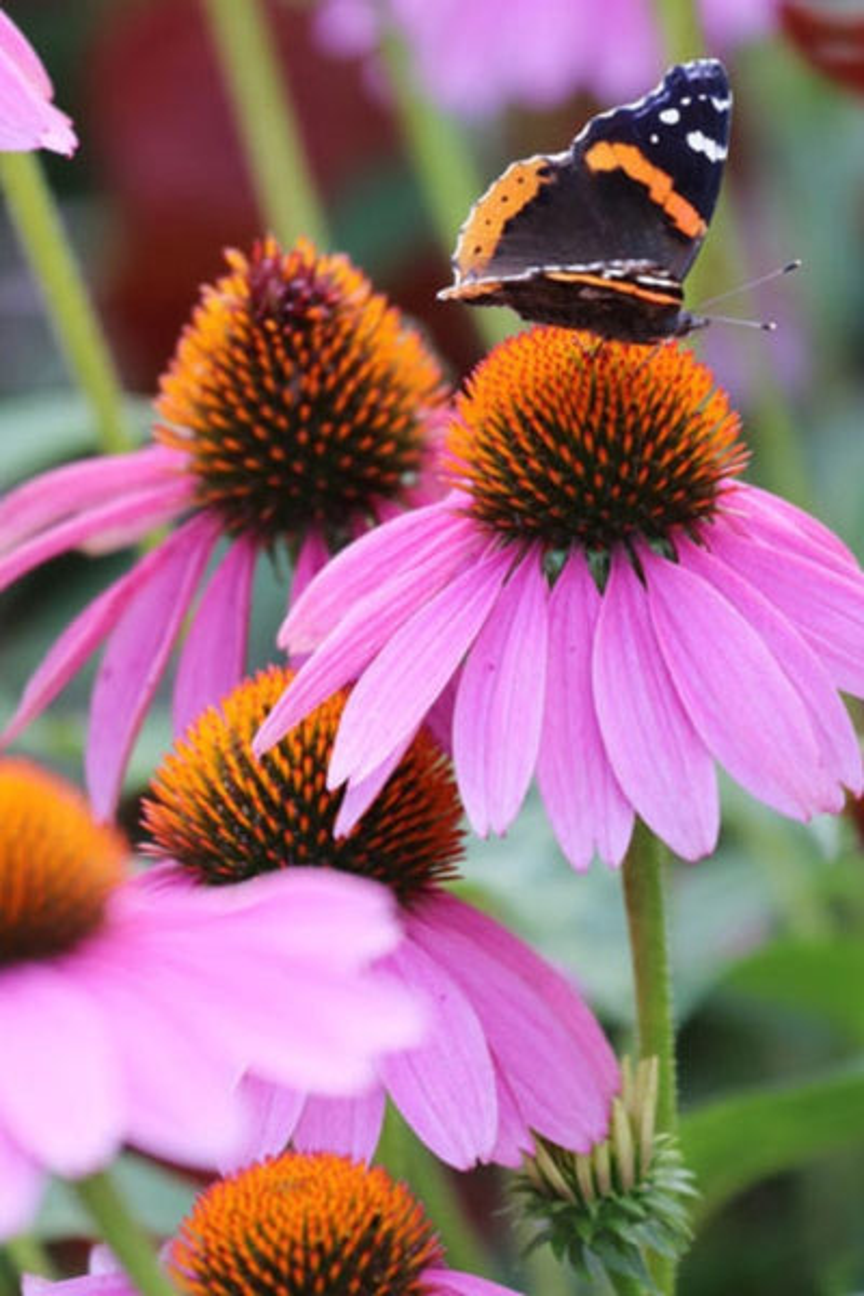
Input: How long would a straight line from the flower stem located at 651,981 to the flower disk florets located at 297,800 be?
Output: I get 43 millimetres.
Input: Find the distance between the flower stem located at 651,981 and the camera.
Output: Close to 411 millimetres.
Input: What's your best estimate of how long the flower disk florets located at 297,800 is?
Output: close to 34 millimetres
